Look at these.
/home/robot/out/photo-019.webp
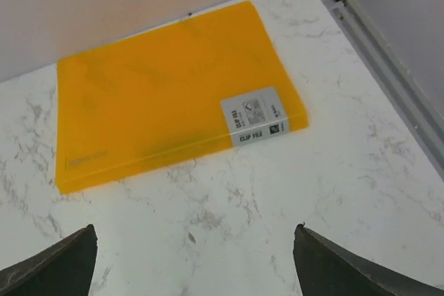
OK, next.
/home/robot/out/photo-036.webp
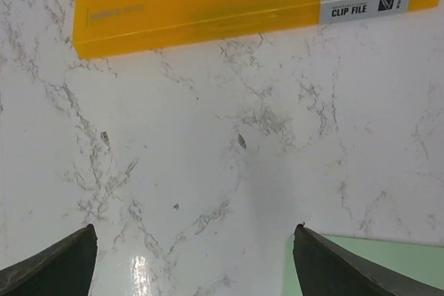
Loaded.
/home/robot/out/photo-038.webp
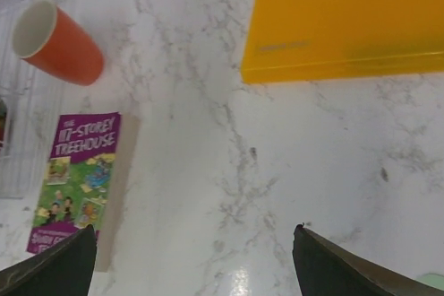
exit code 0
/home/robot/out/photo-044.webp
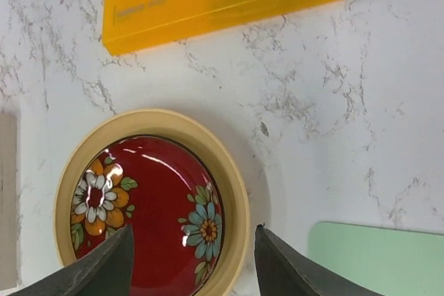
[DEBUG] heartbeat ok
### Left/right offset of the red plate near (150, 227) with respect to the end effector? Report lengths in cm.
left: 4.1 cm

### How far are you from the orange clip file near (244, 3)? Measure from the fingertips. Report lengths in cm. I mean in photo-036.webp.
about 23.8 cm

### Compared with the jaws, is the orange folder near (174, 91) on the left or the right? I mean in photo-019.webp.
left

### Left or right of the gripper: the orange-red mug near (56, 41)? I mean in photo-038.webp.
left

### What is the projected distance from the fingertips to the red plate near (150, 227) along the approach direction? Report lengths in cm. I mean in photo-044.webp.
about 10.1 cm

